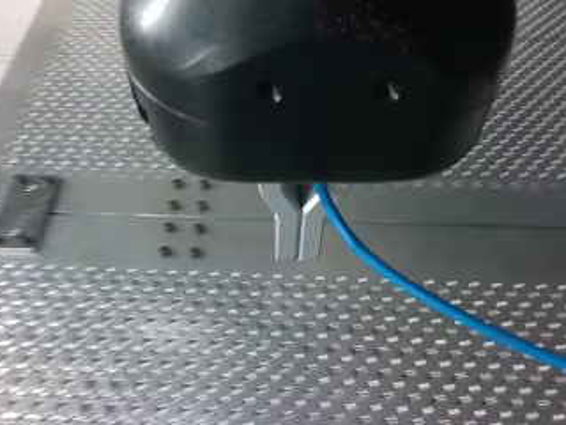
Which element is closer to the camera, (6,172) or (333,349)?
(333,349)

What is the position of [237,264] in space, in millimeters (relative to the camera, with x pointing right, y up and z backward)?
(-43, -50, -511)

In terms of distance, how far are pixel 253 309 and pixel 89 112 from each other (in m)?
0.340

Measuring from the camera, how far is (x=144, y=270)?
0.506 metres

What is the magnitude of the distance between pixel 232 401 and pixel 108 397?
0.333ft

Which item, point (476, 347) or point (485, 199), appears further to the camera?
point (485, 199)

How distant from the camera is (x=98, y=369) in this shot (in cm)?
44.4

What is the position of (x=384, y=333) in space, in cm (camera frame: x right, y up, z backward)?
(8.8, -10.5, -46.8)

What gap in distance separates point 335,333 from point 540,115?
1.249ft

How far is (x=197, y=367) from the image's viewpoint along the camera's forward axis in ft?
1.463

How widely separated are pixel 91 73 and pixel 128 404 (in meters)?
0.451

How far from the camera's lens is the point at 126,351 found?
45.4 centimetres

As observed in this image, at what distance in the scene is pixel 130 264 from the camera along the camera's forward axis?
20.07 inches

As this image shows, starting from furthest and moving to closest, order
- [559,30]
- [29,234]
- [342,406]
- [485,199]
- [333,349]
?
[559,30] > [485,199] > [29,234] > [333,349] > [342,406]

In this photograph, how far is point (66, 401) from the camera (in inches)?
16.77

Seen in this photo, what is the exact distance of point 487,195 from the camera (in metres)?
0.569

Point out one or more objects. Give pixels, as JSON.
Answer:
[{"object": "cable", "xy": [405, 280]}]

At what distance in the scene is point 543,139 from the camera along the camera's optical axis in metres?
0.624
